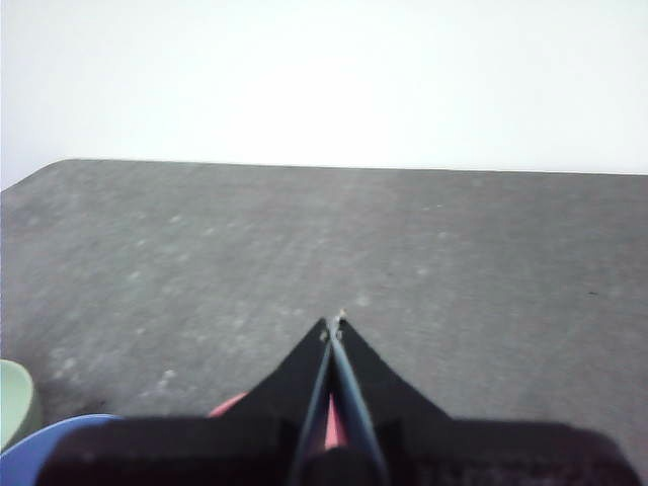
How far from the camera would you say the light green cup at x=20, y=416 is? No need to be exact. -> about 36 cm
